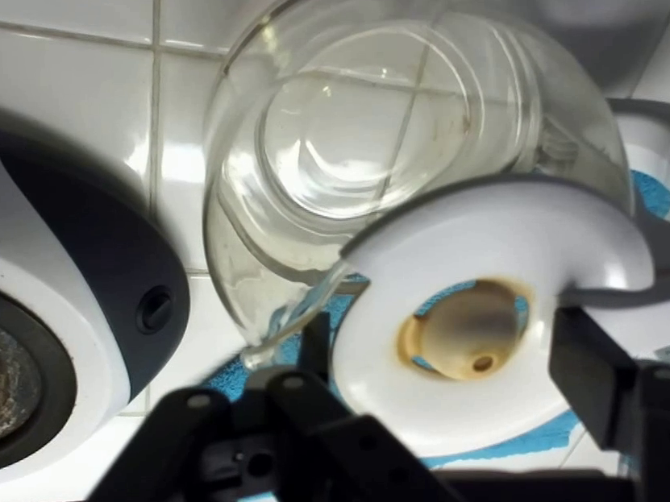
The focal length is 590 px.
Operator: Looking at this photo, what's the depth of the spot at pixel (606, 288)? Answer in a sentence.
Robot: I'd say 16.7 cm.
Operator: Estimate how far from the lens the spot at pixel (585, 444) is. Tell me briefly.
Robot: 47.5 cm.
Operator: Could you check which is nearer to the camera, the spot at pixel (11, 90) or the spot at pixel (455, 231)? Answer in a sentence.
Robot: The spot at pixel (455, 231) is closer to the camera.
